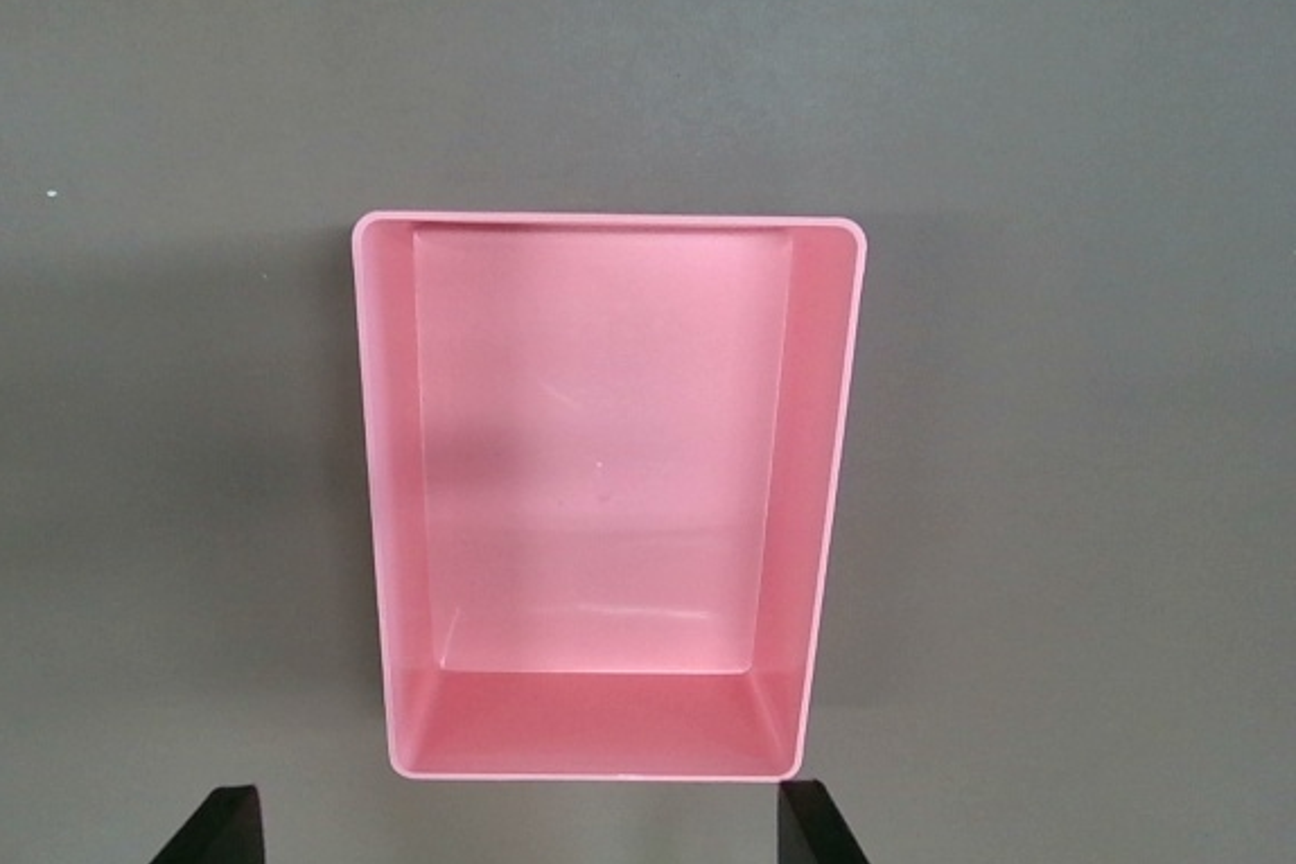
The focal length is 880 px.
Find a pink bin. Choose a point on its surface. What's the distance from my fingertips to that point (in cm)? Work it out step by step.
Where the fingertips would meet: at (521, 797), depth: about 16.4 cm
Pink bin: at (606, 395), depth: about 53.6 cm
Ahead = object depth - fingertip depth = 53.6 - 16.4 = 37.2 cm
Right of the fingertips: about 2.7 cm
Down from the fingertips: about -11.1 cm
Distance = sqrt(ahead^2 + right^2 + down^2) = sqrt(37.2^2 + 2.7^2 + (-11.1)^2) = 38.9 cm
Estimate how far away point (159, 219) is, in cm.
49.8
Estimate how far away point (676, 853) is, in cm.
66.2
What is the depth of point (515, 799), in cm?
64.4
